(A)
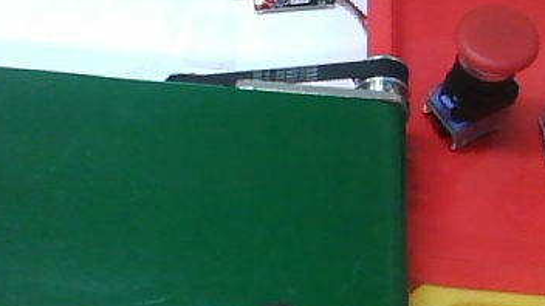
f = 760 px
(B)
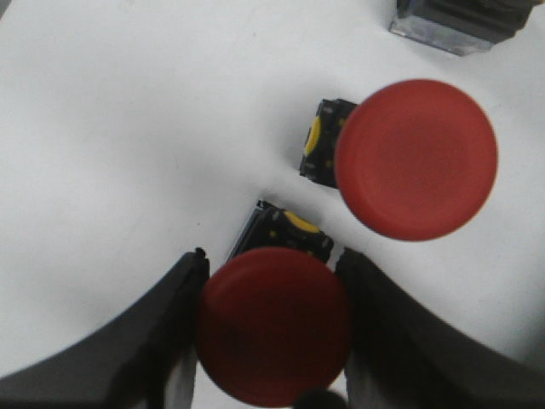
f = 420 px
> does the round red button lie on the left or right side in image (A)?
right
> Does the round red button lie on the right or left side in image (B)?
right
